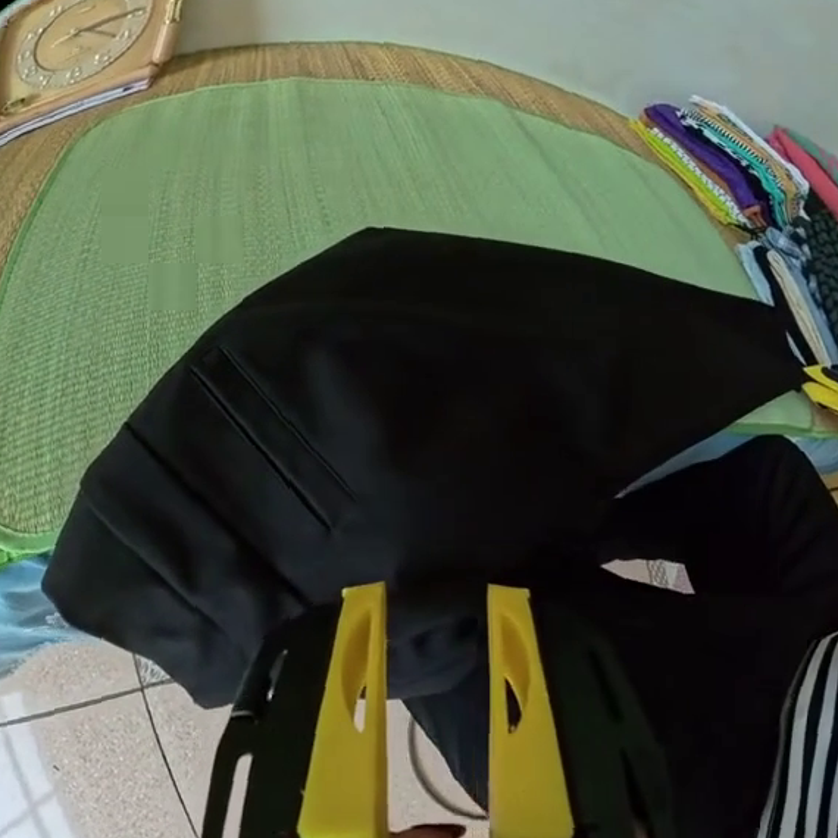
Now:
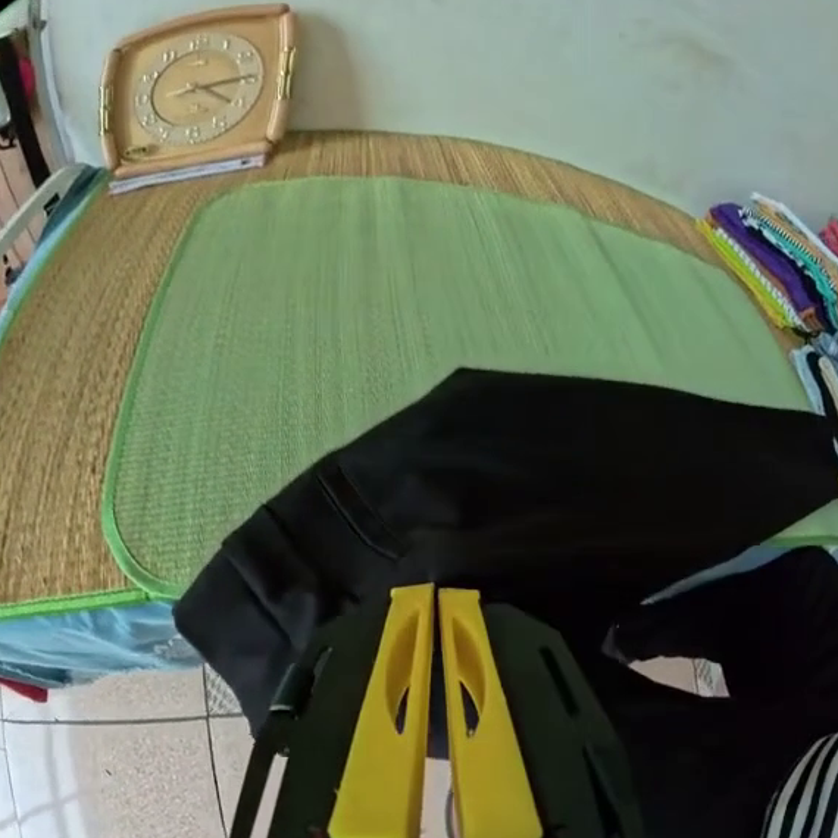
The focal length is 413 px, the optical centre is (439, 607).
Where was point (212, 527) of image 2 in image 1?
[71, 458]
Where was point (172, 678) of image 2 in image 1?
[96, 653]
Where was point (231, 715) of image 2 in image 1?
[164, 682]
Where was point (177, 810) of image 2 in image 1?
[130, 796]
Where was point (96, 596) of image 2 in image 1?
out of view
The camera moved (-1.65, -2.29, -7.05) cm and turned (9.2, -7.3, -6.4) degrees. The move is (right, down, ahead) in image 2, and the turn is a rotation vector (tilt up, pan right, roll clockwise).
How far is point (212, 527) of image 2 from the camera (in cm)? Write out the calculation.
In image 1: (71, 458)
Lens distortion: too large to triangulate
Estimated depth ≈ 32.4 cm
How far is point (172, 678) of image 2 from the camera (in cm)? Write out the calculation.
In image 1: (96, 653)
Lens distortion: too large to triangulate
Estimated depth ≈ 78.3 cm
